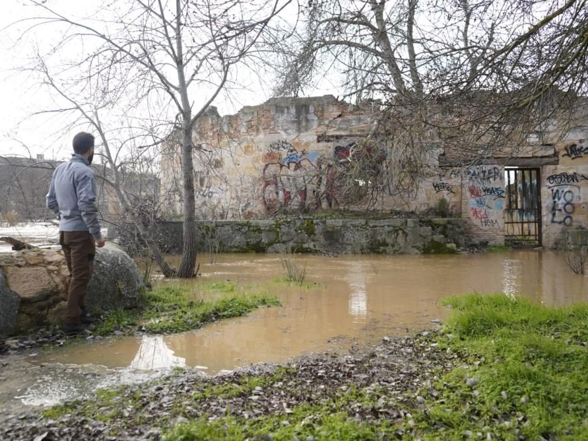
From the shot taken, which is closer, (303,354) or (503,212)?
(303,354)

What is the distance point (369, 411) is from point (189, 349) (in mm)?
2195

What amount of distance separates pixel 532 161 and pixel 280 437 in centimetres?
1444

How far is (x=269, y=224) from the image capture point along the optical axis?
14183mm

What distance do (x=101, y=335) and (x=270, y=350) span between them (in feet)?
6.08

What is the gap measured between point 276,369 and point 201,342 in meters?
1.25

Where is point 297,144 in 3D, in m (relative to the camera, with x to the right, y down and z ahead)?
(0.11, -2.58, 16.16)

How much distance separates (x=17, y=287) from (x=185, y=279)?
428cm

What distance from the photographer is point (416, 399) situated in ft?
10.9

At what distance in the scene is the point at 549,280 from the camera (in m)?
8.79

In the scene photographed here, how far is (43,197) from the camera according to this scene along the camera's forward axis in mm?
9859

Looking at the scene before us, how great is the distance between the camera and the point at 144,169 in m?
10.3

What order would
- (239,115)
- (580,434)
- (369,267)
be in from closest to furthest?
1. (580,434)
2. (369,267)
3. (239,115)

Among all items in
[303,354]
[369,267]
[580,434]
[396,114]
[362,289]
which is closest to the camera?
[580,434]

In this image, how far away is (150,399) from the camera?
132 inches

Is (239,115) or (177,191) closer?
(177,191)

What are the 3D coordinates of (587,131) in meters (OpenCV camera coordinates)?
(9.02, -2.75, 14.41)

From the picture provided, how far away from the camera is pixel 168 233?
47.0 feet

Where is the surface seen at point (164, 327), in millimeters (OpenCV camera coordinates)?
(-1450, 1195, 5329)

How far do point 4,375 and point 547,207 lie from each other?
15.2 meters

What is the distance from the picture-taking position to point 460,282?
8702 millimetres

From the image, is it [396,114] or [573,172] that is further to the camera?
[573,172]

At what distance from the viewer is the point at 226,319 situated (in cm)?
589
